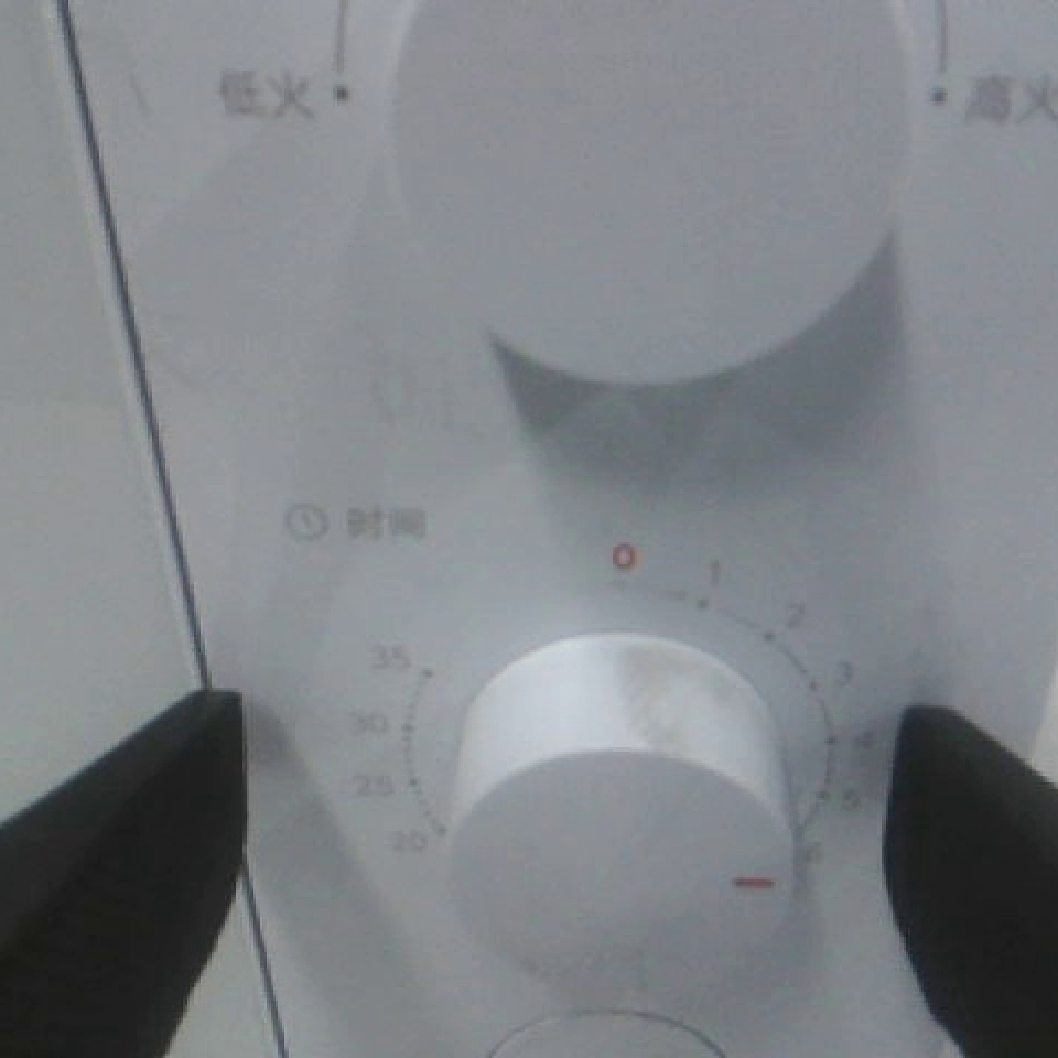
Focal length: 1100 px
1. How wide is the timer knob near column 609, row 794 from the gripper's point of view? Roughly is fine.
In reality, the timer knob near column 609, row 794 is 3 cm wide.
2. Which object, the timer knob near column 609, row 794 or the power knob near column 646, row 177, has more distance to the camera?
Depth comparison of the timer knob near column 609, row 794 and the power knob near column 646, row 177: the farther is the timer knob.
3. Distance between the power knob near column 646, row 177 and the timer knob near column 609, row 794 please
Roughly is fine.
distance from the power knob near column 646, row 177 to the timer knob near column 609, row 794 is roughly 6 cm
